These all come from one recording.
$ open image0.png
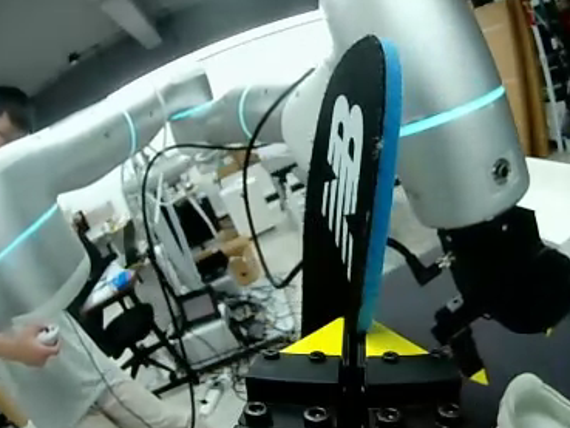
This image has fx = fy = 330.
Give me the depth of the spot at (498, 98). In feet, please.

0.5 feet

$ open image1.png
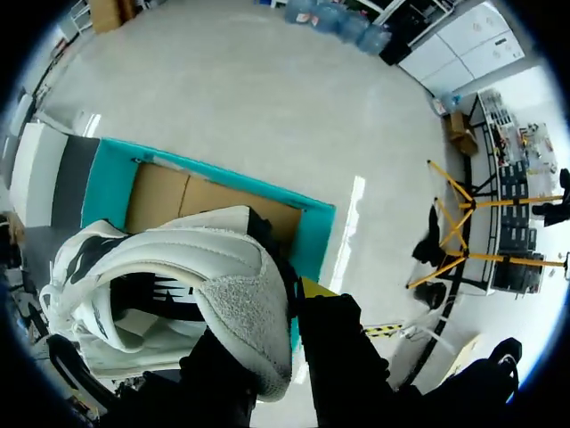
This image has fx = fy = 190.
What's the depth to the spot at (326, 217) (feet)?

0.9 feet

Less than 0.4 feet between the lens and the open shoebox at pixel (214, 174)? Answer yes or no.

no

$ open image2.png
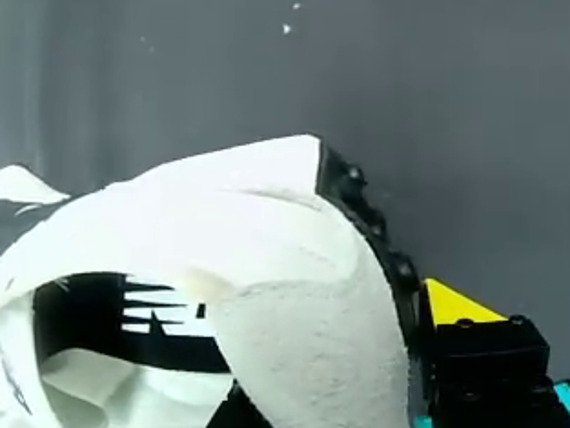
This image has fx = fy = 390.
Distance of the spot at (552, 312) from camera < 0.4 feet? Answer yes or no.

no

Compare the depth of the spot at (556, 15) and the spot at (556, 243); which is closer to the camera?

the spot at (556, 15)

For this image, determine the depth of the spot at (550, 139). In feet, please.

0.6 feet

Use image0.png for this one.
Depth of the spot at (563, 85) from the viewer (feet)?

7.5 feet

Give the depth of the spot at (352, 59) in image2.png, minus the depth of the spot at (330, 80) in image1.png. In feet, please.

-3.6 feet

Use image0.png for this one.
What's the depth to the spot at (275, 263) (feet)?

10.4 feet

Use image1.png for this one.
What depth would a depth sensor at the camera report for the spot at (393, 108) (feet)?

4.8 feet

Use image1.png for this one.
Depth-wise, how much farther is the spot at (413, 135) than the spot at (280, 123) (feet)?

0.9 feet

